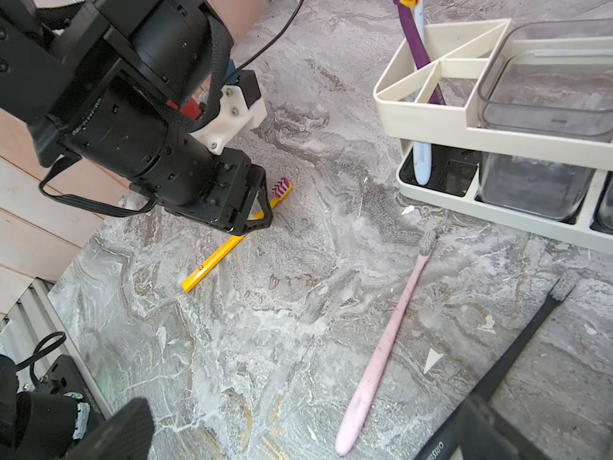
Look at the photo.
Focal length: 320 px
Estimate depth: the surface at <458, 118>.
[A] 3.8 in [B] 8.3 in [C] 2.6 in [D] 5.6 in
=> [B]
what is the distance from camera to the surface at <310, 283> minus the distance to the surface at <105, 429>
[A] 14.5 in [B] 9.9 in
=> [B]
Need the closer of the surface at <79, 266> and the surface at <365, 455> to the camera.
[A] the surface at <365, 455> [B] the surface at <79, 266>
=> [A]
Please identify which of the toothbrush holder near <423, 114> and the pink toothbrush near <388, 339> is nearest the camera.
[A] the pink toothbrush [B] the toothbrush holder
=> [B]
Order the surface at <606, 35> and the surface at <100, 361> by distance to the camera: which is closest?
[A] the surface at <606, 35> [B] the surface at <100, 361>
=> [A]
